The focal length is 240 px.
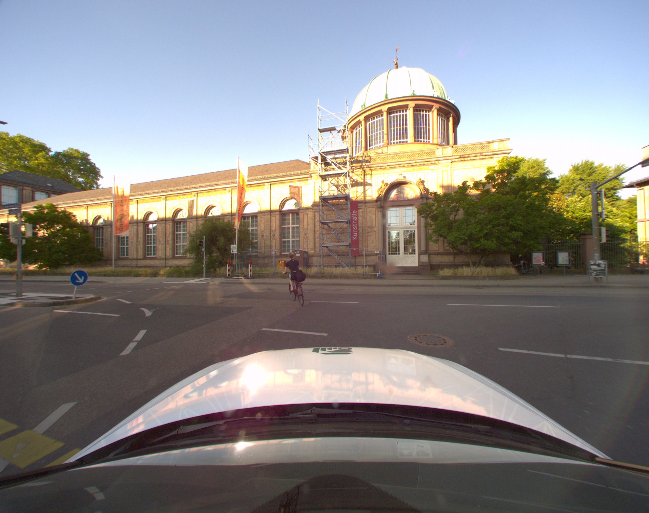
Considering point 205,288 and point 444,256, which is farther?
point 444,256

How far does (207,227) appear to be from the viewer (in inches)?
818

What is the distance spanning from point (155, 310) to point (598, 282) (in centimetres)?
2098

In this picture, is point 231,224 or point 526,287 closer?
point 526,287

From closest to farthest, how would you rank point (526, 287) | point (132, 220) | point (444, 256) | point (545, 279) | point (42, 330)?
1. point (42, 330)
2. point (526, 287)
3. point (545, 279)
4. point (444, 256)
5. point (132, 220)

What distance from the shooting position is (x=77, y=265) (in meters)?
29.4

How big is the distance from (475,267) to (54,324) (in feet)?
64.1

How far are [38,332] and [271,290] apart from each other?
27.1 ft

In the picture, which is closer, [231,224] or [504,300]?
[504,300]

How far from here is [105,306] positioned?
7929 millimetres

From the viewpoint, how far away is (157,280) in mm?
20298

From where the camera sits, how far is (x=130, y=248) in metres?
31.7

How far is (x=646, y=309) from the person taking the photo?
267 inches

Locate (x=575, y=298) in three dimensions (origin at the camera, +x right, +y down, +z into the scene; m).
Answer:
(8.99, 1.55, 8.87)

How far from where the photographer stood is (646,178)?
2882 cm

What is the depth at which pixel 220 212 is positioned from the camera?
2747 centimetres

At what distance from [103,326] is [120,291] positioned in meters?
9.26

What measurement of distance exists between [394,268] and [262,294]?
43.5 feet

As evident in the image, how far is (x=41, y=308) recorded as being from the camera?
305 inches

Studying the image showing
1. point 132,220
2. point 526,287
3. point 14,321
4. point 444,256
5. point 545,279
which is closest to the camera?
point 14,321

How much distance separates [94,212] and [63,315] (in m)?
38.0

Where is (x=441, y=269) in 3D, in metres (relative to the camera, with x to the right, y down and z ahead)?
(9.24, 1.19, 19.96)

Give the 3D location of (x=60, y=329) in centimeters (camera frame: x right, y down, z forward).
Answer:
(-605, 165, 547)
